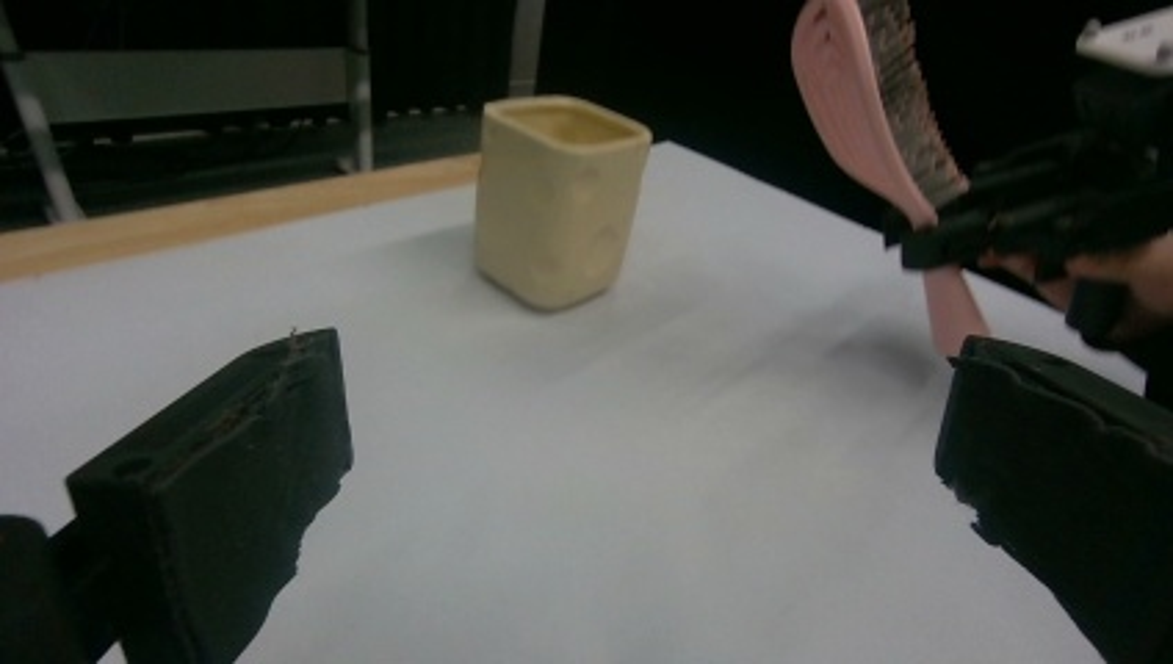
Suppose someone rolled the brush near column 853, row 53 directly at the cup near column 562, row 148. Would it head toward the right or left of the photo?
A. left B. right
A
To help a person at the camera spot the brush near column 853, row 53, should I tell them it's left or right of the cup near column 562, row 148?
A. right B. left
A
